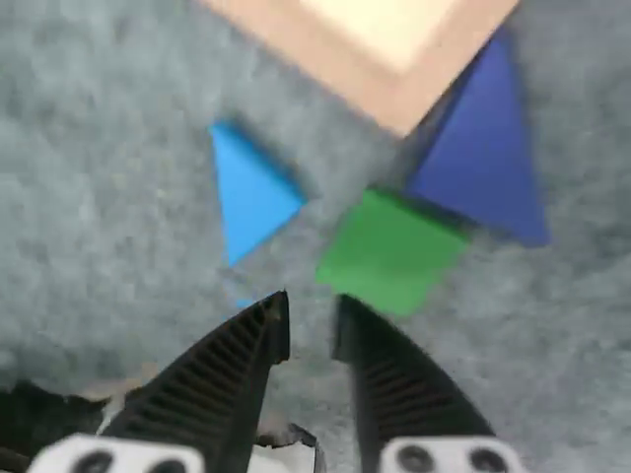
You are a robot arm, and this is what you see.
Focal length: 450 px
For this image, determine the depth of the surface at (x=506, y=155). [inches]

The camera is separated from the surface at (x=506, y=155) by 4.9in.

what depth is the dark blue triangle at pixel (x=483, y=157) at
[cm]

The dark blue triangle at pixel (x=483, y=157) has a depth from the camera of 12.5cm.

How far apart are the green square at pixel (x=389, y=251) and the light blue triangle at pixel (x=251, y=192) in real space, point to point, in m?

The vector from the green square at pixel (x=389, y=251) to the light blue triangle at pixel (x=251, y=192) has a length of 0.047m.

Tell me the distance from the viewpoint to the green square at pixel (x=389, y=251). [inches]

The camera is separated from the green square at pixel (x=389, y=251) by 5.6in.

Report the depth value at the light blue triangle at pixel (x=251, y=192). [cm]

The light blue triangle at pixel (x=251, y=192) lies at roughly 13.0cm from the camera.

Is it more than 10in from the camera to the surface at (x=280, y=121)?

no

